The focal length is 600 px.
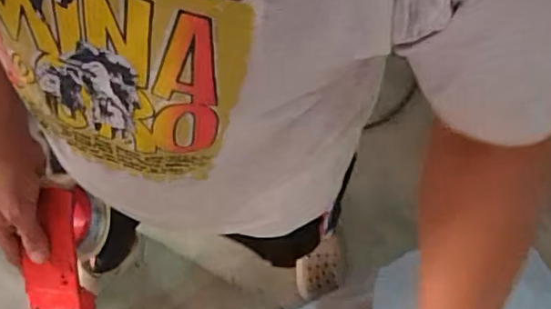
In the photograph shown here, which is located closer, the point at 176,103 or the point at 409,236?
the point at 176,103

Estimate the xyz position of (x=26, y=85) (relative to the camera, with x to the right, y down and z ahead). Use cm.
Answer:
(-17.4, -4.8, 39.8)

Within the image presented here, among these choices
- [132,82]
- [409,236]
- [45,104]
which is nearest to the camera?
[132,82]

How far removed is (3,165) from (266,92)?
1.124 feet

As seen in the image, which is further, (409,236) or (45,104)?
(409,236)

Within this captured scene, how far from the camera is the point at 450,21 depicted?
0.28 metres

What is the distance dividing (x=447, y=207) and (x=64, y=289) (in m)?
0.38

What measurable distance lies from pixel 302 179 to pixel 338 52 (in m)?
0.25

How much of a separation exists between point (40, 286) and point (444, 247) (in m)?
0.40

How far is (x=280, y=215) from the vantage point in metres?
0.62

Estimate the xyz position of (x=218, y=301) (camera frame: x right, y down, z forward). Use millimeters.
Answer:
(-134, 337, 1366)

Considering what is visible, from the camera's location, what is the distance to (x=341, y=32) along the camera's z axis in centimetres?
28.9

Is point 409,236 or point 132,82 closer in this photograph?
point 132,82

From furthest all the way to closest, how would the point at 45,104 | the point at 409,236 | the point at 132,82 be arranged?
the point at 409,236 > the point at 45,104 > the point at 132,82

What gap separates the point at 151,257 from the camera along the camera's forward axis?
1.39 meters

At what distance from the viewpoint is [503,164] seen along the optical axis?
1.481 ft

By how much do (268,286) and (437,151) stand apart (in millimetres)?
952

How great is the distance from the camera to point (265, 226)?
0.64 meters

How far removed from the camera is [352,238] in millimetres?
1408

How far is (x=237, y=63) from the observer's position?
0.31 m

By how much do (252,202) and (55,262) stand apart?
0.716 ft

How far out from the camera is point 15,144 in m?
0.56

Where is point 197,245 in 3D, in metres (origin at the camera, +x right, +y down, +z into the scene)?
(-0.184, 0.212, 1.375)
